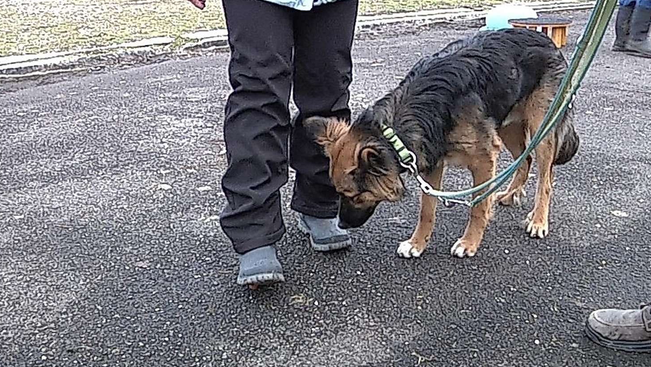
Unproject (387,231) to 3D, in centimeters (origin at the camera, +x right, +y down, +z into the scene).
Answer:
(32, 25, 395)

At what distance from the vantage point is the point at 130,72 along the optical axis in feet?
24.1

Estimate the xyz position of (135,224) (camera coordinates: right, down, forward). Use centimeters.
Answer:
(-98, 21, 397)

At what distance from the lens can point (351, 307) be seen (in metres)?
3.18

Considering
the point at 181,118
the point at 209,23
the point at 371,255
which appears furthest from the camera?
the point at 209,23

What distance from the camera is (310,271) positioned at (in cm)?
349

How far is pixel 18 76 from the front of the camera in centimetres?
703

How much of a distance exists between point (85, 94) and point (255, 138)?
3.86 m

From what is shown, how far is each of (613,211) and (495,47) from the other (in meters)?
1.16

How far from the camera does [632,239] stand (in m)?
3.78

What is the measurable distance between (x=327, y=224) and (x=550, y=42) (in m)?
1.55

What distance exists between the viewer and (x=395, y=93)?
356 centimetres

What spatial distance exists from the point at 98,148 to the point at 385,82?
111 inches

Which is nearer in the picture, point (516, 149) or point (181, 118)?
point (516, 149)

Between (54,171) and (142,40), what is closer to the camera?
(54,171)

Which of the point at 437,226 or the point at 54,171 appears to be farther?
the point at 54,171

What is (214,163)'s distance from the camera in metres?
4.86

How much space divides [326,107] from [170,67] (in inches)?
175

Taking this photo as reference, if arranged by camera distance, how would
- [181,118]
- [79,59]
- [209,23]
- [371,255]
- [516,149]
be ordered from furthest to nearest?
1. [209,23]
2. [79,59]
3. [181,118]
4. [516,149]
5. [371,255]

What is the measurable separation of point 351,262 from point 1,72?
479 cm

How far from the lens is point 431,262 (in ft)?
11.8

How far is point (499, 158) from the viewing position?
4981mm

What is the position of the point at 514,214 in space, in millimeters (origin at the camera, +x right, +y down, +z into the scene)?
(1026, 170, 4145)
